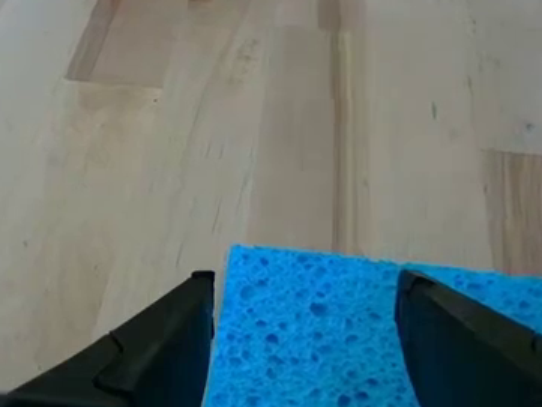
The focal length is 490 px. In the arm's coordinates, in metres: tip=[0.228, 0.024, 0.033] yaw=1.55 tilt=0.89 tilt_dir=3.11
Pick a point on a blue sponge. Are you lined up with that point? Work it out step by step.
Blue sponge: pixel (304, 367)
Going straight down, the gripper lands at: (297, 336)
Offset right in the image ≈ 0.002 m
Offset up in the image ≈ -0.008 m
Image right, in the arm's axes = (cos(yaw), sin(yaw)) = (cos(1.55), sin(1.55)) = (0.021, 1.000)
Image up, in the arm's axes = (-sin(yaw), cos(yaw)) = (-1.000, 0.021)
Move = offset right · image right + offset up · image up = 0.002 · (0.021, 1.000) + (-0.008) · (-1.000, 0.021) = (0.008, 0.002) m
New position = tip + move = (0.228, 0.024) + (0.008, 0.002) = (0.236, 0.026) m
Length of the move = √(0.008² + 0.002²) = 0.008 m
Lined up (within 0.02 m)? 0.008 < 0.02, so yes
